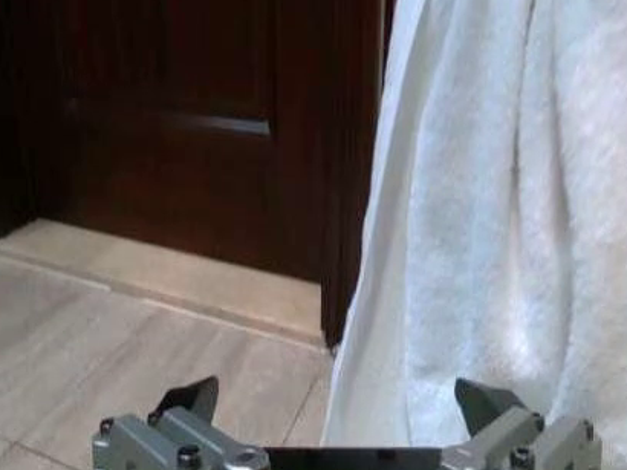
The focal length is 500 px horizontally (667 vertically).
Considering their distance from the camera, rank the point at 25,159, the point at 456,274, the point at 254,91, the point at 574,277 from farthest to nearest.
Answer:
1. the point at 25,159
2. the point at 254,91
3. the point at 456,274
4. the point at 574,277

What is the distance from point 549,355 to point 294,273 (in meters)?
0.562

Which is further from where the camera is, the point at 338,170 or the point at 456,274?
the point at 338,170

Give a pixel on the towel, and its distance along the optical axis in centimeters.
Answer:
(581, 175), 25.0 centimeters

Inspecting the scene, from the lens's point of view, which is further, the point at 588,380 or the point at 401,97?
the point at 401,97

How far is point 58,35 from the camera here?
866 mm

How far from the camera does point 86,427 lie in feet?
1.981

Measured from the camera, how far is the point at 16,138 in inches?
37.33

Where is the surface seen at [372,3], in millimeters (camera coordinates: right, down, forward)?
(65, -190, 537)

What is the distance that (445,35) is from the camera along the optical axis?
0.326 m

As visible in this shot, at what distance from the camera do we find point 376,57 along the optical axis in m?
0.563

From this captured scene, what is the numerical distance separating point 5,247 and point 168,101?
425 millimetres

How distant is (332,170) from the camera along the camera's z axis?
24.35 inches

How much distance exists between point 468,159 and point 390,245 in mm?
76

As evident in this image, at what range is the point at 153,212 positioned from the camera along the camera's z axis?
889 millimetres

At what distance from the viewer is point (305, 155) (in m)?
0.753

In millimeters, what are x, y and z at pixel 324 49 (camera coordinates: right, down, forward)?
(18, -199, 703)

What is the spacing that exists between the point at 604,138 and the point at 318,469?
0.200 meters
